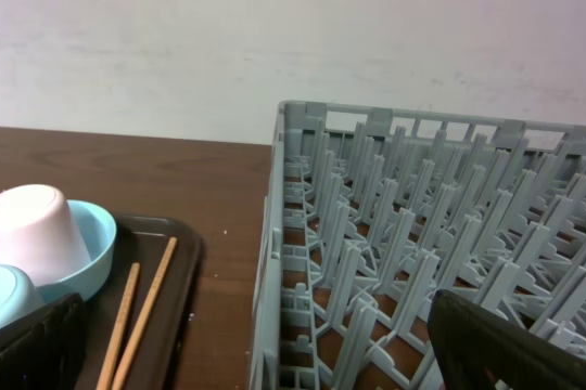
Q: What is the projected distance from the fingertips to the bowl @ [94, 220] along the approach direction? Report lengths in meters. Round it.
A: 0.22 meters.
Q: Please report the left/right offset of the bowl @ [94, 220] from the gripper. Report lengths in meters. Round it.
A: Left: 0.15 meters.
